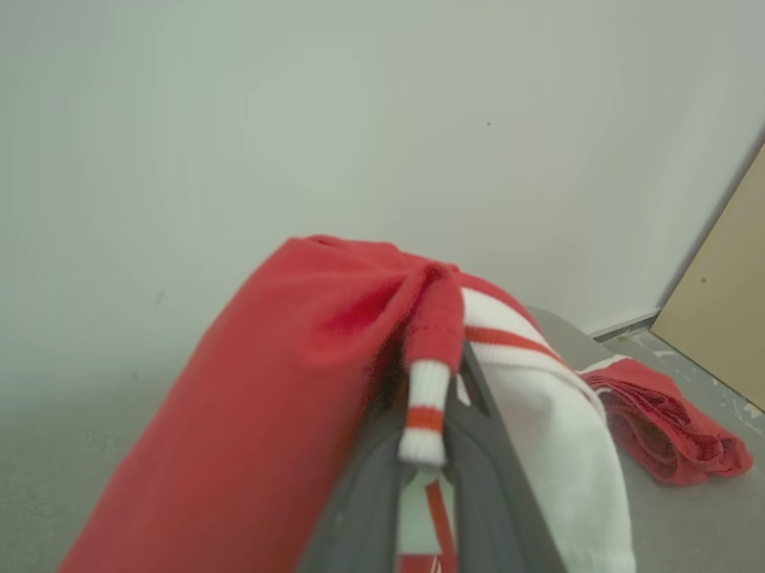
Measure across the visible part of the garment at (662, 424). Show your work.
Actual size ≈ 7.4 cm
Opposite edges: (634, 457), (684, 400)
Apparent size = √((684 − 634)² + (457 − 400)²) = 76 px
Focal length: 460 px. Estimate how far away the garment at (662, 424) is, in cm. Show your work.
Distance = focal length × actual size / apparent size = 460 × 7.4 / 76 = 44.8 cm
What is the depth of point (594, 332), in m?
1.16
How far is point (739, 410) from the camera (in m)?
1.20
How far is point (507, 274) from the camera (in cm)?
79.8
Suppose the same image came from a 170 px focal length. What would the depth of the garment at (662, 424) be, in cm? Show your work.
Distance = focal length × actual size / apparent size = 170 × 7.4 / 76 = 16.6 cm
